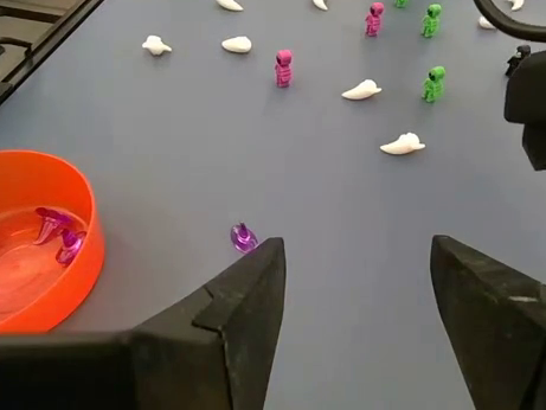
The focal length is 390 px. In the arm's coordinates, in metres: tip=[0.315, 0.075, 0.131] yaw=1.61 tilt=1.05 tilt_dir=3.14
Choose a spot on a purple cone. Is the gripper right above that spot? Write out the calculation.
Purple cone: pixel (243, 235)
Where the gripper would land: (322, 383)
Error right in the image: about -0.054 m
Error up in the image: about 0.090 m
Image right, in the arm's axes = (cos(yaw), sin(yaw)) = (cos(1.61), sin(1.61)) = (-0.039, 0.999)
Image up, in the arm's axes = (-sin(yaw), cos(yaw)) = (-0.999, -0.039)
Move = error right * image right + error up * image up = -0.054 * (-0.039, 0.999) + 0.090 * (-0.999, -0.039) = (-0.088, -0.057) m
New position = tip + move = (0.315, 0.075) + (-0.088, -0.057) = (0.227, 0.018) m
Length of the move = sqrt((-0.088)^2 + (-0.057)^2) = 0.105 m
Lined up (within 0.02 m)? 0.105 >= 0.02, so no
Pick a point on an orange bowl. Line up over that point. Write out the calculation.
Orange bowl: pixel (14, 239)
Where the gripper would land: (322, 383)
Error right in the image: about -0.197 m
Error up in the image: about 0.079 m
Image right, in the arm's axes = (cos(yaw), sin(yaw)) = (cos(1.61), sin(1.61)) = (-0.039, 0.999)
Image up, in the arm's axes = (-sin(yaw), cos(yaw)) = (-0.999, -0.039)
Move = error right * image right + error up * image up = -0.197 * (-0.039, 0.999) + 0.079 * (-0.999, -0.039) = (-0.071, -0.200) m
New position = tip + move = (0.315, 0.075) + (-0.071, -0.200) = (0.244, -0.125) m
Length of the move = sqrt((-0.071)^2 + (-0.200)^2) = 0.212 m
Already lined up (within 0.02 m)? 0.212 >= 0.02, so no
